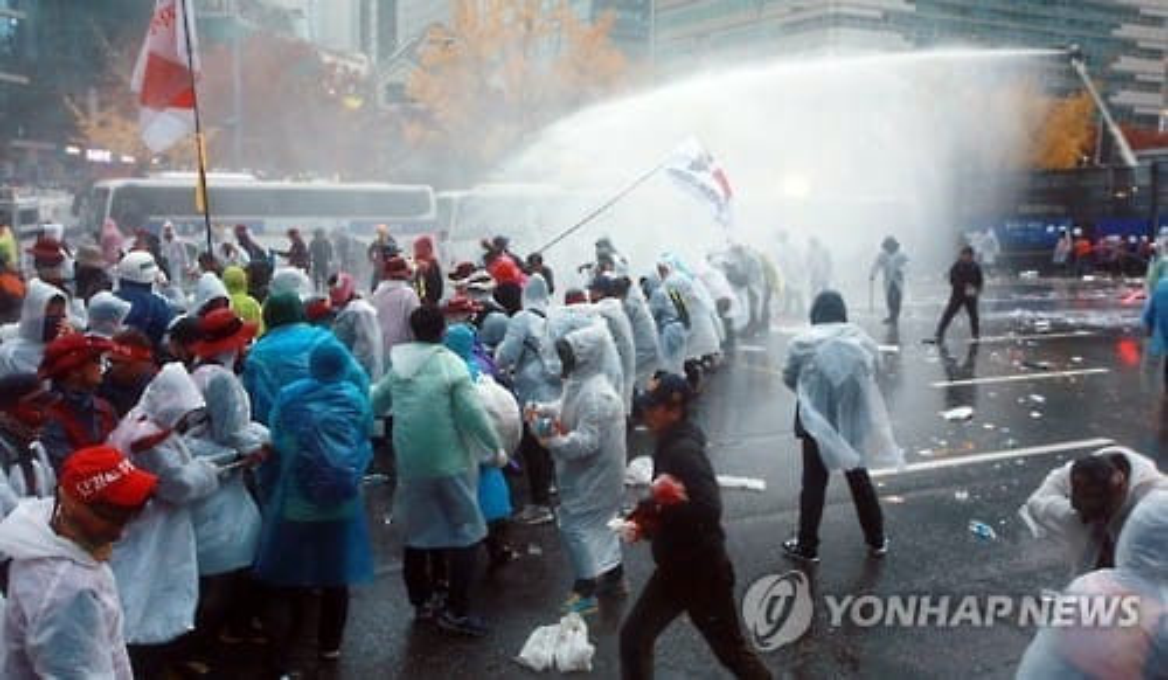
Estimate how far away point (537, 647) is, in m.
5.201
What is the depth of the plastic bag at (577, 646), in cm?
517.2
